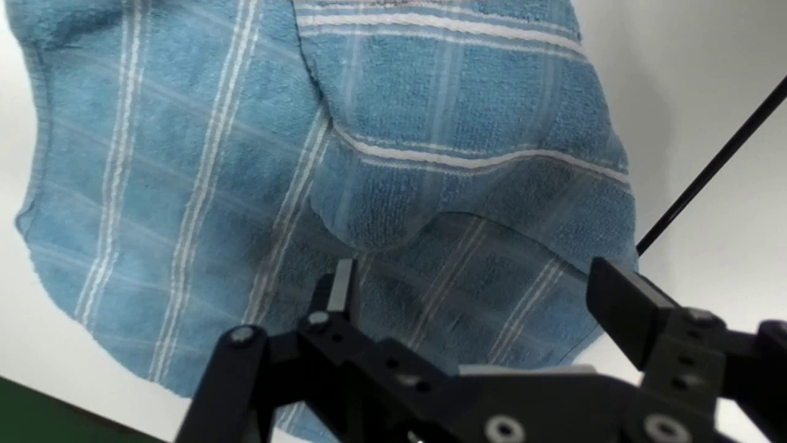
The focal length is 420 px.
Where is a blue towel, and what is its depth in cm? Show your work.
Position in the image: (246, 184)
Opposite edges: (24, 199), (634, 199)
Size in the image = 634 − 24 = 610 px
Actual size ≈ 38.9 cm
Distance from the camera = focal length × actual size ÷ size in the image = 420 × 38.9 ÷ 610 = 26.8 cm
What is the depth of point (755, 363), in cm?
10.4
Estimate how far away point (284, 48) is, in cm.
23.3
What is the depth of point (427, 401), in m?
0.079
